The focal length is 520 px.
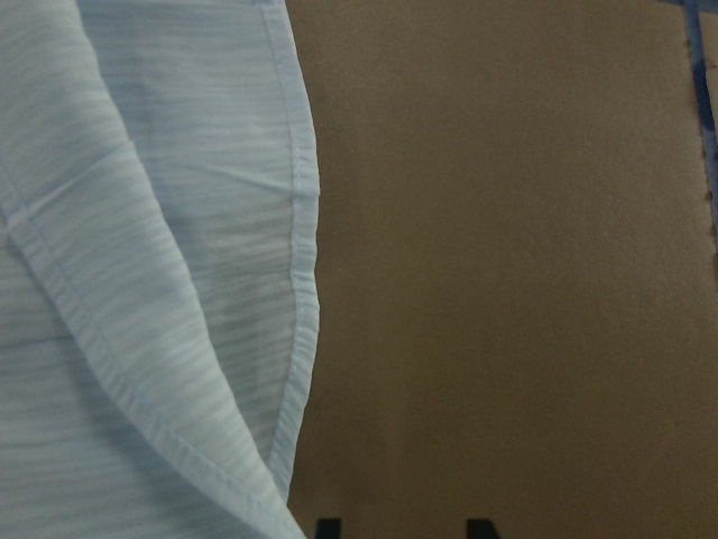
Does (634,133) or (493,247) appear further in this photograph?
(634,133)

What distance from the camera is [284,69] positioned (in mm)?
202

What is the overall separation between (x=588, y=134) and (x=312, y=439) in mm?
187

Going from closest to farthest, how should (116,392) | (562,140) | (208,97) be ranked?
(116,392), (208,97), (562,140)

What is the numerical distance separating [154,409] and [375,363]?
0.257 feet

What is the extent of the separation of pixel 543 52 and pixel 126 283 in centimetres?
21.1

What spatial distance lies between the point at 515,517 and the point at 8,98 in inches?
9.31

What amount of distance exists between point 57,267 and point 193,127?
0.067 meters

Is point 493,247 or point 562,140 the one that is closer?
point 493,247

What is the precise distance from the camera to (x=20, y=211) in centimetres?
16.7

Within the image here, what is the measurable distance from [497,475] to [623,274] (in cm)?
10.8

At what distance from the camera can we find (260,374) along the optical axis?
182 mm

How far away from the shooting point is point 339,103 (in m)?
0.211

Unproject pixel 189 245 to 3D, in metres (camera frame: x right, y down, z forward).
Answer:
(-0.060, -0.008, 0.182)

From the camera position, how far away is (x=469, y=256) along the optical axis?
0.216 meters

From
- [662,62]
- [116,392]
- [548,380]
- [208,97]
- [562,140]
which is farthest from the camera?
[662,62]

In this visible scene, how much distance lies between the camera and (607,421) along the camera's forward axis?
0.723 ft

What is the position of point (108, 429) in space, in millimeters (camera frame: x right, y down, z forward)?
(-81, 52, 167)

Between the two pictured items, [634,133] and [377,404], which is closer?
[377,404]

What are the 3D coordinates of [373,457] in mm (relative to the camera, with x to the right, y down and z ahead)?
(5, 69, 190)

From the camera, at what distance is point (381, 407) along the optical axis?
0.194m

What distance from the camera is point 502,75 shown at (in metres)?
0.237

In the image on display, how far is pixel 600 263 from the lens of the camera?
0.768ft
